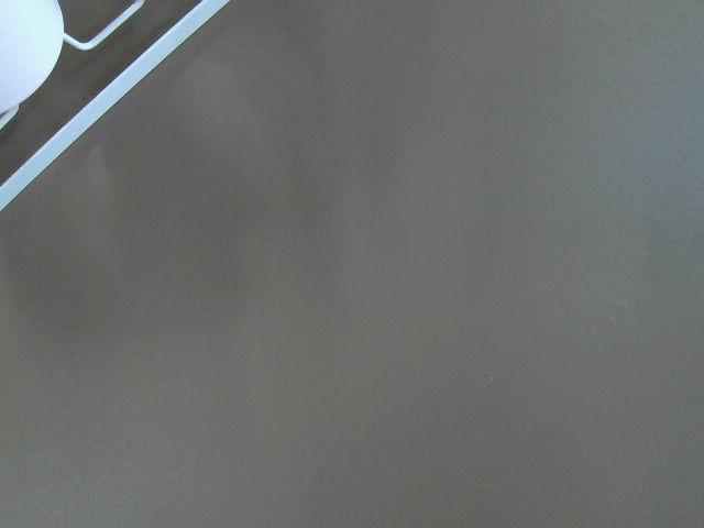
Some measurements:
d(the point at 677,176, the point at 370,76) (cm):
17.4
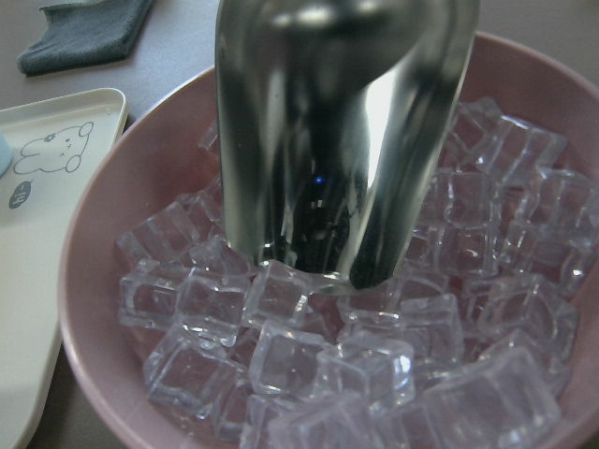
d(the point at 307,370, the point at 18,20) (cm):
64.3
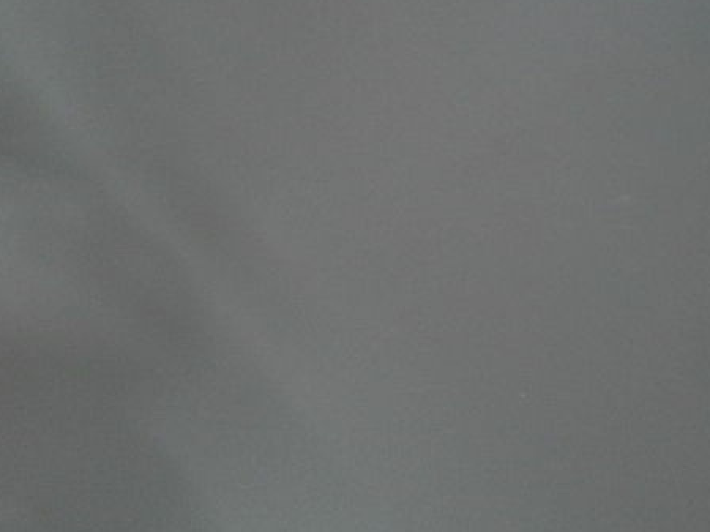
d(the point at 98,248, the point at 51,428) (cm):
7.8
